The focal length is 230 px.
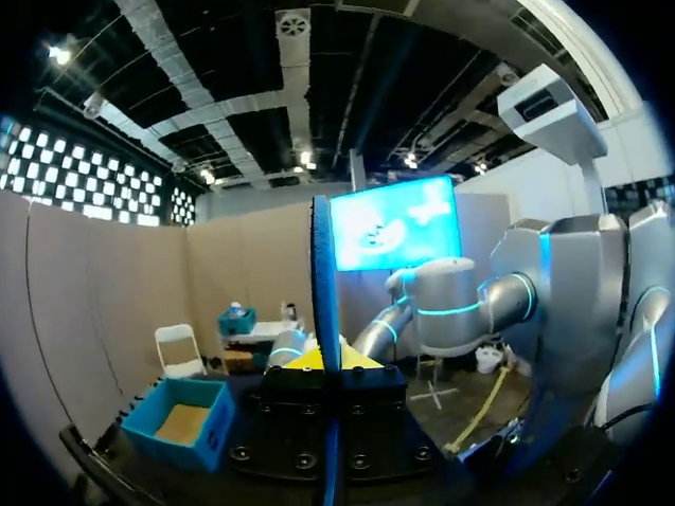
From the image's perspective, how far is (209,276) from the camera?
2401 mm

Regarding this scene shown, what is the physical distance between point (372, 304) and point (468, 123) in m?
6.371

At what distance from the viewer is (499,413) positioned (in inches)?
41.31

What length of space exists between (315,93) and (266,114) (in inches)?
52.75

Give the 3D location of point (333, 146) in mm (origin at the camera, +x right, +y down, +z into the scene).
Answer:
(-132, -3399, 6589)

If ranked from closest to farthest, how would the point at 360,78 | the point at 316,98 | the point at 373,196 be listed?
the point at 373,196
the point at 360,78
the point at 316,98

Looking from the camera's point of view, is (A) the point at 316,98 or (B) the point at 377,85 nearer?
(B) the point at 377,85

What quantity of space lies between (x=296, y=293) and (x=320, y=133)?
5.296 meters

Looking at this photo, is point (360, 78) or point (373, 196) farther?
point (360, 78)

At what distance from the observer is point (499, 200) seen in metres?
2.092

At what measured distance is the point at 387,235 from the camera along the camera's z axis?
1698 millimetres

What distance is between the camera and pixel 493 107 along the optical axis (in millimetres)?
4042

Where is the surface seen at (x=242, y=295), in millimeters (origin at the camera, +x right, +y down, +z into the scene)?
(-1087, 485, 2361)

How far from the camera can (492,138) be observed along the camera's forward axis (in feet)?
18.165

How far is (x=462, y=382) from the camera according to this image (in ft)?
5.419

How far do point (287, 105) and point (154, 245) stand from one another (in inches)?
163.48

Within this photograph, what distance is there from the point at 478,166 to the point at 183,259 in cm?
926.9

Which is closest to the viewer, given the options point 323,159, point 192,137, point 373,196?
point 373,196

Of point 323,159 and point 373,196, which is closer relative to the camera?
point 373,196

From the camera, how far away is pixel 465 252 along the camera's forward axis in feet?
7.166

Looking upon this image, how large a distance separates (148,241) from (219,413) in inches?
91.30

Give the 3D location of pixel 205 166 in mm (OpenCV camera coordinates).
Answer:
(-4594, -3035, 6404)

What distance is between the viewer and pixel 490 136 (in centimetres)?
549.5
